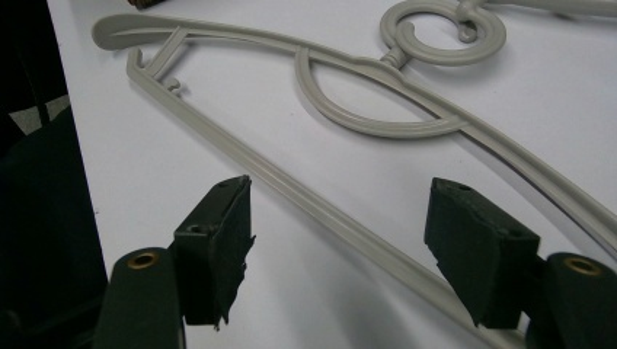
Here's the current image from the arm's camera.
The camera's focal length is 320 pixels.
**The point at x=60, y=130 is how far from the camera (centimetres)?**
Approximately 28.8cm

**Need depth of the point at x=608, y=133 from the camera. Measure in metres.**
Approximately 0.163m

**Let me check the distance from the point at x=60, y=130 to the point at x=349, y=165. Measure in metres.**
Approximately 0.277m

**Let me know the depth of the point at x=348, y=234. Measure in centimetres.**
Approximately 15.4cm

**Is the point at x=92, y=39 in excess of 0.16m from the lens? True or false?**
True

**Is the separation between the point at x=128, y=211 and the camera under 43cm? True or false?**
True

